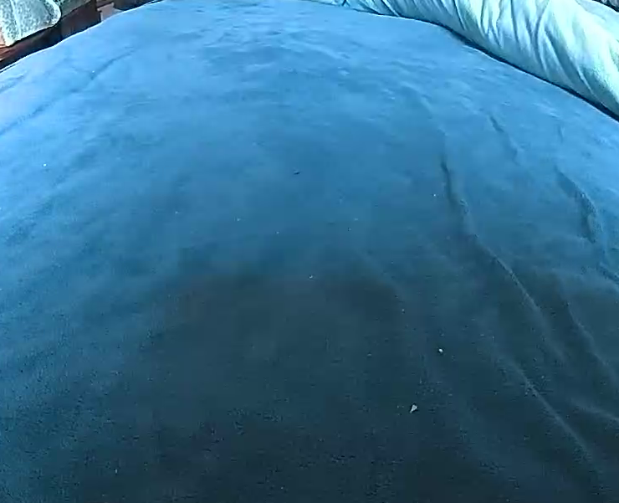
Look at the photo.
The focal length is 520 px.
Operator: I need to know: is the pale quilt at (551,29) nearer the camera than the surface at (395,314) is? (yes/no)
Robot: no
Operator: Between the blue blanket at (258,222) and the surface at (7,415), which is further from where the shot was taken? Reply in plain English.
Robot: That would be the blue blanket at (258,222).
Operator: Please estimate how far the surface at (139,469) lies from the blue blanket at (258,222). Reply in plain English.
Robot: Somewhere around 13.1 centimetres.
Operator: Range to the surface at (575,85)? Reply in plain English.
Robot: It's roughly 64.0 centimetres from the lens.
